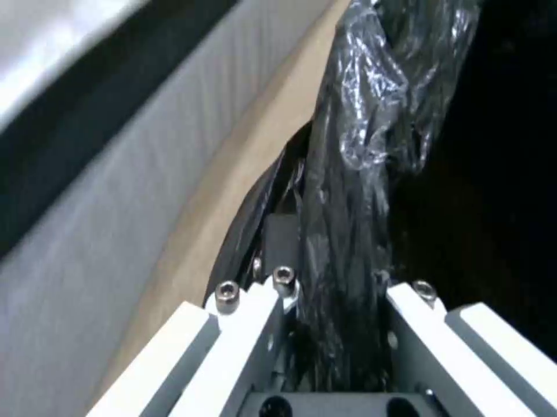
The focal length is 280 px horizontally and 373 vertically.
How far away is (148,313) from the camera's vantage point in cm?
41.8

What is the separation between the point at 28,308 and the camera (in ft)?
0.874

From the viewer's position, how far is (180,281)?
1.457ft

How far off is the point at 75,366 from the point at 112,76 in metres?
0.256

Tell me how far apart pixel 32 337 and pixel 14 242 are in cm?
7.3

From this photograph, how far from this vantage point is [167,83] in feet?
1.291

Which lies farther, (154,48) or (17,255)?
(154,48)

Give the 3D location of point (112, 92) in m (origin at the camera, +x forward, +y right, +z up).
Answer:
(0.315, -0.189, 0.097)

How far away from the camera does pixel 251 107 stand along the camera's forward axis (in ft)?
2.116

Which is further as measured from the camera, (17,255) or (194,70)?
(194,70)

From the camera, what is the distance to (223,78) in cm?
51.7

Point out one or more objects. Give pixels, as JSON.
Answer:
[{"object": "black liner", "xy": [360, 116]}]

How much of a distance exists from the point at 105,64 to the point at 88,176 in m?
0.094

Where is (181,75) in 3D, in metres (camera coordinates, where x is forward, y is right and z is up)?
(0.417, -0.145, 0.147)

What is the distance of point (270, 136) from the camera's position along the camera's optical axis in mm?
610

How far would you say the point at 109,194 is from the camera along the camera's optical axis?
333 mm

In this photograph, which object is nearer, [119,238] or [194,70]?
[119,238]

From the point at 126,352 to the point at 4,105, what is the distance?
11.03 inches
